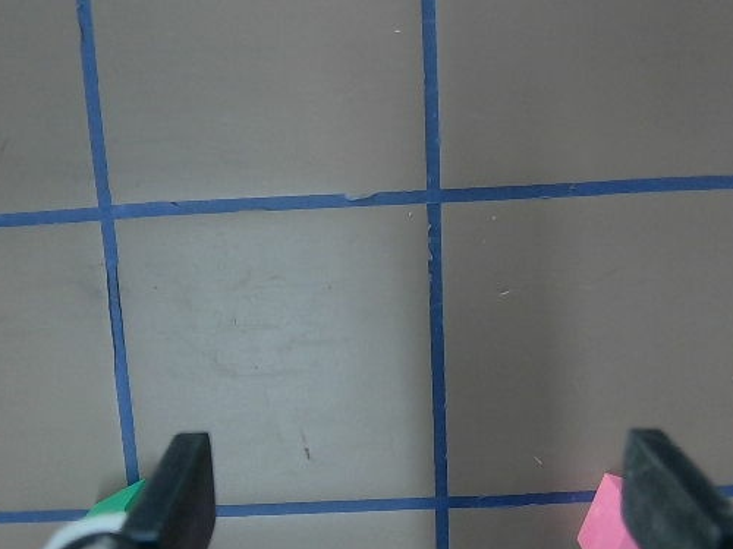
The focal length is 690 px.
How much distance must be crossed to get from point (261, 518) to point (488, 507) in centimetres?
17.7

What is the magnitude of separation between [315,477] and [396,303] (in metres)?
0.151

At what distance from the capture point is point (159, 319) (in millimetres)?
512

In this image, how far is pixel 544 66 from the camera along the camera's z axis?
479 millimetres

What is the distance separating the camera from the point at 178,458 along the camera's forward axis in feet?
0.425

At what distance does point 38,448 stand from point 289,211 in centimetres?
26.9

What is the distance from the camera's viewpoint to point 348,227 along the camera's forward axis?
1.638ft

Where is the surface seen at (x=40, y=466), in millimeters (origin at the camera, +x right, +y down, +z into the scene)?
(-253, 149, 531)

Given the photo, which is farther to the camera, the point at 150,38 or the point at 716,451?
the point at 716,451

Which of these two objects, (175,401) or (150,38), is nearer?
(150,38)

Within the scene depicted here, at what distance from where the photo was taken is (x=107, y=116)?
19.26 inches

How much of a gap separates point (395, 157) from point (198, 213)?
5.82 inches

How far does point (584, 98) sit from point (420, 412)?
25.7cm

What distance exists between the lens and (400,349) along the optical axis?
51.2 cm

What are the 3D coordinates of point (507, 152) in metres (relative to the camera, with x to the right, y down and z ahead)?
(0.101, -0.087, 0.489)

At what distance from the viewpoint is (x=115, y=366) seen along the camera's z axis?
0.518m

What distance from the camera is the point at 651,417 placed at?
517 millimetres

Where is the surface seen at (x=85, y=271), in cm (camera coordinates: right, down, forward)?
(-20.7, -0.2, 50.7)

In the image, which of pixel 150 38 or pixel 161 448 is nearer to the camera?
pixel 150 38

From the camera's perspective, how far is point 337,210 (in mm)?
497

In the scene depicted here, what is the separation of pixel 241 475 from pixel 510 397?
8.49 inches
